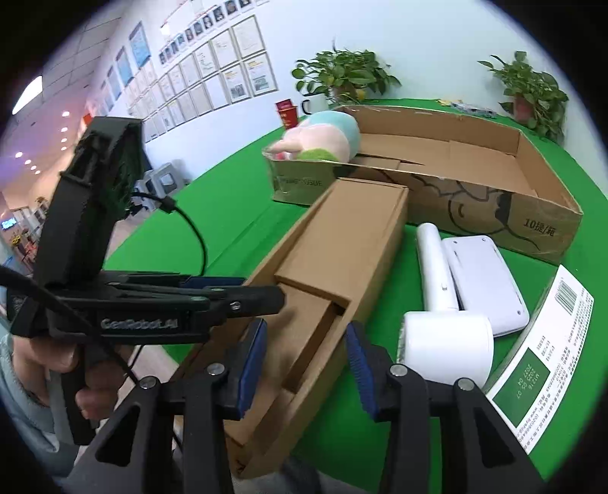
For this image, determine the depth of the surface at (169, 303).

It's roughly 0.091 m from the lens.

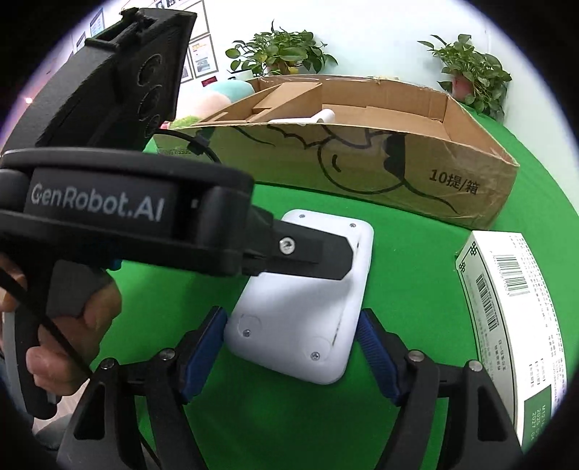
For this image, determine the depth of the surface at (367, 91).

It's roughly 0.338 m from the lens.

